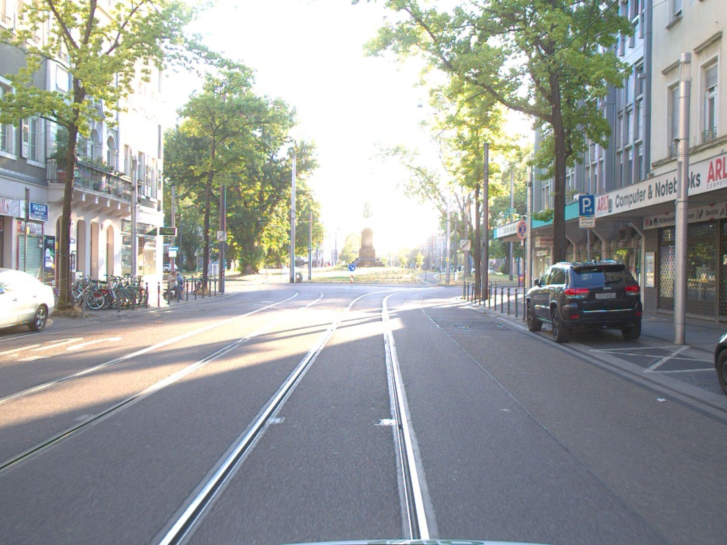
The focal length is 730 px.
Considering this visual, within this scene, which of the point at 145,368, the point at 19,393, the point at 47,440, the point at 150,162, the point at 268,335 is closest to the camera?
the point at 47,440

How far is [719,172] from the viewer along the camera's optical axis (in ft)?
54.3

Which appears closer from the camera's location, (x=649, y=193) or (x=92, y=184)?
(x=649, y=193)

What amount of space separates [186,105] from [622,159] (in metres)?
24.0

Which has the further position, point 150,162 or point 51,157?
point 150,162

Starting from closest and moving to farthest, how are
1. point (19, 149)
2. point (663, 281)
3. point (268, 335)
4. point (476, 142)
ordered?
point (268, 335), point (663, 281), point (19, 149), point (476, 142)

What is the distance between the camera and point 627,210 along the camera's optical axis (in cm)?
2277

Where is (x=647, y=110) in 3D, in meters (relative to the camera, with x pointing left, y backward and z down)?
(-10.32, -26.33, -5.63)

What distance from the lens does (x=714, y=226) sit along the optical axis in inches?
819

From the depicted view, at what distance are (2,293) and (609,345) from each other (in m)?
13.3

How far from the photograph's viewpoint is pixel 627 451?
20.9ft

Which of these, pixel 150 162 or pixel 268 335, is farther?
pixel 150 162

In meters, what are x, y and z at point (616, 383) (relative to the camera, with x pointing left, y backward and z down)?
(-3.62, -10.37, 1.52)

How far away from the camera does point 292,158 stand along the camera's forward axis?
76.3 metres

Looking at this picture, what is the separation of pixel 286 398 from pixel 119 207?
29058 millimetres

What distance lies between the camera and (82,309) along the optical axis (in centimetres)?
2312

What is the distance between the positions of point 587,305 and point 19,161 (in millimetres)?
21827

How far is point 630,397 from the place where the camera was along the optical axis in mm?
9163

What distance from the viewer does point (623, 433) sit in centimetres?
715

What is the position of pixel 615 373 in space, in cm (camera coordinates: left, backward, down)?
(-400, -1151, 153)

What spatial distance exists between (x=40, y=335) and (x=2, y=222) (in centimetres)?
1188

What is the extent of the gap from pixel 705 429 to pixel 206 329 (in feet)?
42.9

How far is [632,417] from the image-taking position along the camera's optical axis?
25.8 ft
